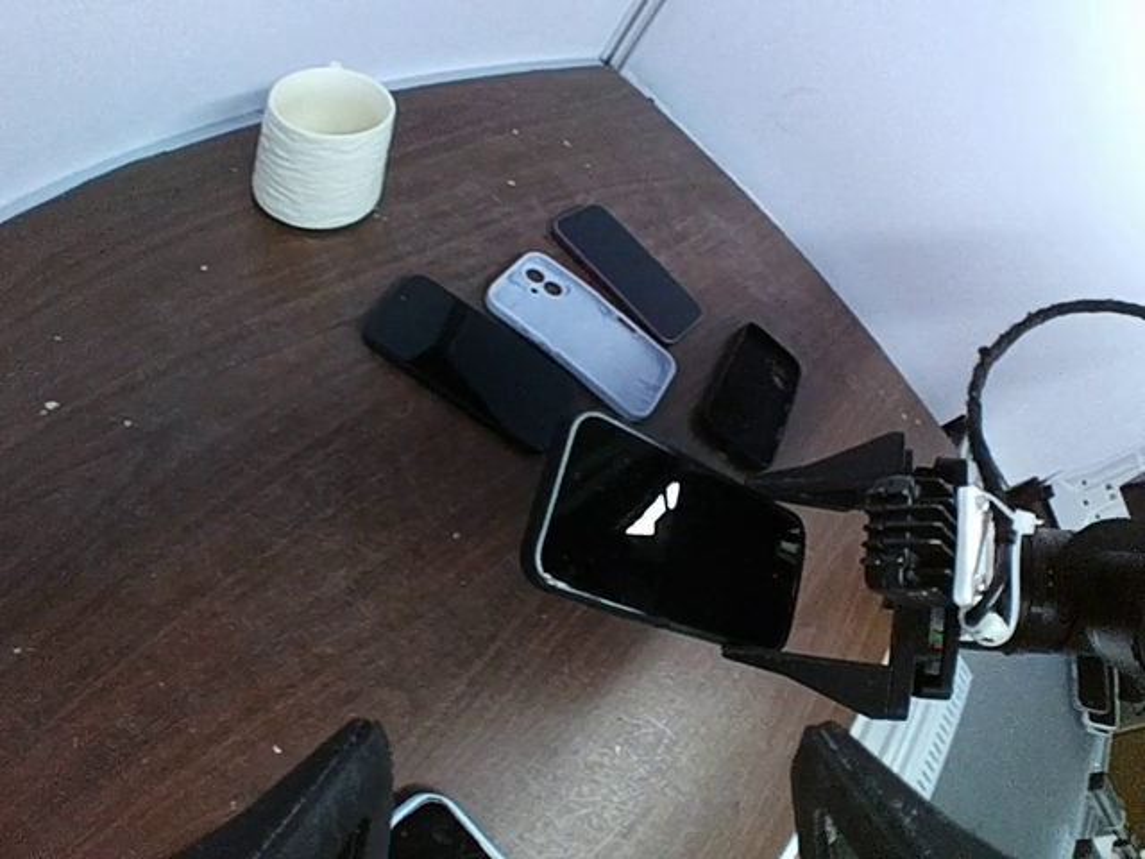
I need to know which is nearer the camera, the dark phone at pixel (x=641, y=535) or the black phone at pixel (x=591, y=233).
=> The dark phone.
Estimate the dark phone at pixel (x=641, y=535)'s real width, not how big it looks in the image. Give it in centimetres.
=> 7.0cm.
